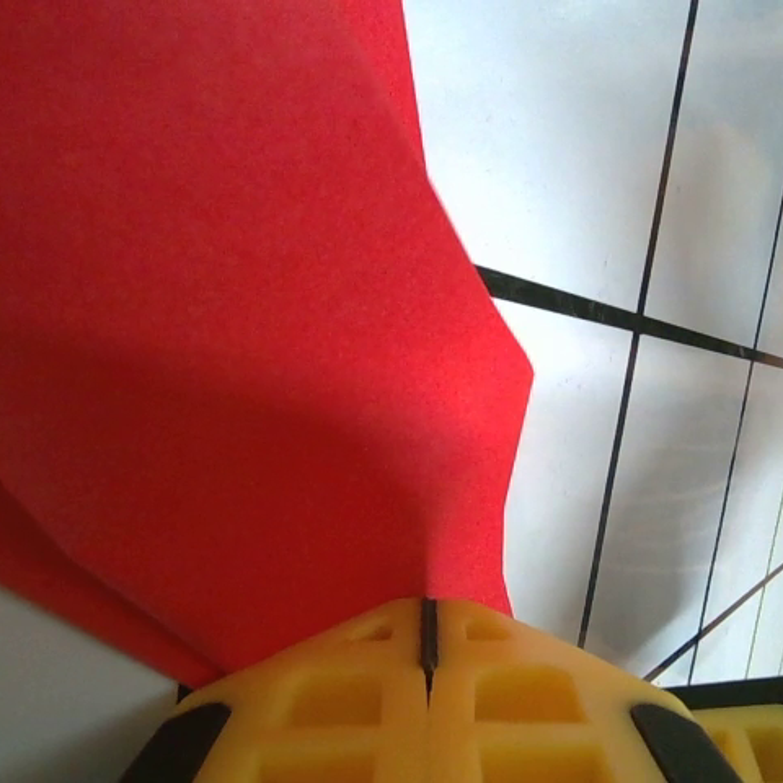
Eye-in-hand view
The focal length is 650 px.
Input: Which way to the red paper sheet at (199, 317) from the tool tip, left or right?
[a] right [b] left
Output: [b]
